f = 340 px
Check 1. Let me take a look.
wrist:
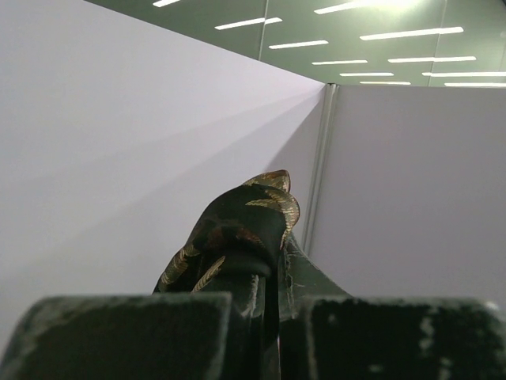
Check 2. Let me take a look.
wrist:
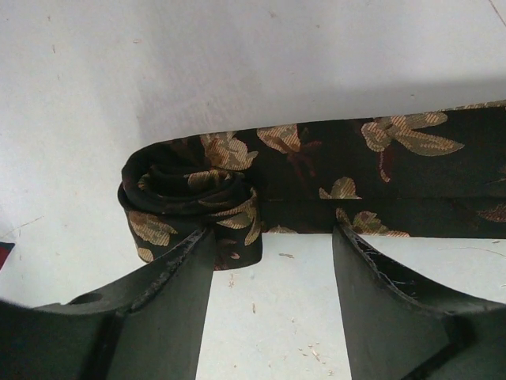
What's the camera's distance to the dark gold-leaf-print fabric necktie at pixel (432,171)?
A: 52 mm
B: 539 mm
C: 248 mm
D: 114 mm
D
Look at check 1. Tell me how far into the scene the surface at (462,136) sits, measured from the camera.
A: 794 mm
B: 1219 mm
A
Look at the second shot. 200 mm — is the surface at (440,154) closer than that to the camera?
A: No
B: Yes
B
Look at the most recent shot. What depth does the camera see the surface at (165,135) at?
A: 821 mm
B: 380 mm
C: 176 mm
C
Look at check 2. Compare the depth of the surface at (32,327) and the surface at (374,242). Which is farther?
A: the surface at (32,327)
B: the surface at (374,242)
B
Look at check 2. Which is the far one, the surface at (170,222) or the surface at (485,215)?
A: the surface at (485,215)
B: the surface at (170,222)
B
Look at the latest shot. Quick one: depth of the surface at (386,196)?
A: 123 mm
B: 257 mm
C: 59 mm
A
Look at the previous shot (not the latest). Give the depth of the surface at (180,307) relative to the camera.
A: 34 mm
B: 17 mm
A
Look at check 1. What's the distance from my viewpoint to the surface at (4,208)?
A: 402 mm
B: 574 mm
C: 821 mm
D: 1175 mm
B
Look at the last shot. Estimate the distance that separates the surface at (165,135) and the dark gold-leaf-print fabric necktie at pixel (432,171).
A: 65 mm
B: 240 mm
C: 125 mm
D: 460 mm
C
